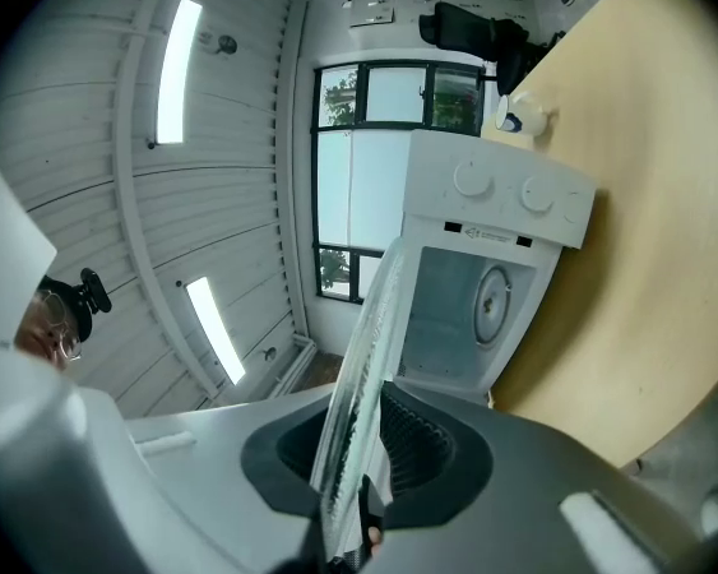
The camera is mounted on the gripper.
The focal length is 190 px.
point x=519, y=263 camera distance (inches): 8.5
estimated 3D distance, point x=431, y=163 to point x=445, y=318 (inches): 17.9
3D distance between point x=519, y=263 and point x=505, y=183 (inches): 4.5
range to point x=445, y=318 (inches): 21.1
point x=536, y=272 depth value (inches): 8.3
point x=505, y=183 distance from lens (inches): 6.7
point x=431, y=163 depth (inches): 7.5
